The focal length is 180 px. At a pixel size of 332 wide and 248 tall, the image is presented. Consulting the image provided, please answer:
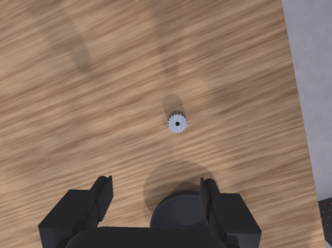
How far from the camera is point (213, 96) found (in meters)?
0.242

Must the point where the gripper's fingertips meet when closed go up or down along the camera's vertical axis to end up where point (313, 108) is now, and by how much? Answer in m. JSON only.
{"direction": "up", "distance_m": 0.156}

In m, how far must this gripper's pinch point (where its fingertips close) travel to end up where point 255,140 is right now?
0.172

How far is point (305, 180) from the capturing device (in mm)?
276

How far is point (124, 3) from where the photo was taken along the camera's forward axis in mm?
213

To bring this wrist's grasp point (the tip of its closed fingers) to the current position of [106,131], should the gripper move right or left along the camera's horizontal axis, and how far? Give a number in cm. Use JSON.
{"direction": "left", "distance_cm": 7.8}

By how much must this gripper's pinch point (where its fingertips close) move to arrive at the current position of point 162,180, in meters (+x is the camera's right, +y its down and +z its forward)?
(0.004, 0.031, 0.116)

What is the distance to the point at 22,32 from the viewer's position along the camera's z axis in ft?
0.738

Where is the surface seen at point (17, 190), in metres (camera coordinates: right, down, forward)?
(-0.249, 0.111, 0.295)

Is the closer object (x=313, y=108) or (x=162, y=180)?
(x=162, y=180)

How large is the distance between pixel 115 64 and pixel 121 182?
183mm

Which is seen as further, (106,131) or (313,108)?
(313,108)

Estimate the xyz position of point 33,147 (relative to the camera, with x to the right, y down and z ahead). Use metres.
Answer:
(-0.203, 0.035, 0.271)

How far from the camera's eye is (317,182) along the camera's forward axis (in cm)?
121.9

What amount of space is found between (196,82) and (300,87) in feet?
3.642

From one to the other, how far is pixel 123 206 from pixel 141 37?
265mm

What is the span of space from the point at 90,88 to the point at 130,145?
100mm

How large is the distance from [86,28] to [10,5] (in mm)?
93

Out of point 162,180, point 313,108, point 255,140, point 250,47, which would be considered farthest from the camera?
point 313,108

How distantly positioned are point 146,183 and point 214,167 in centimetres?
11.1

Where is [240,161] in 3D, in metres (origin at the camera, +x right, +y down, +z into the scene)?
(0.114, 0.057, 0.270)

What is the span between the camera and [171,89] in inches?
9.50

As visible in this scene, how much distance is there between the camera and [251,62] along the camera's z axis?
0.750 feet

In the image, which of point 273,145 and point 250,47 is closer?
point 250,47

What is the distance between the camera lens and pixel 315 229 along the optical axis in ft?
0.995

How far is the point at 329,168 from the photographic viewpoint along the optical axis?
1.186m

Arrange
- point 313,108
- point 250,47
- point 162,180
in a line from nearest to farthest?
1. point 250,47
2. point 162,180
3. point 313,108
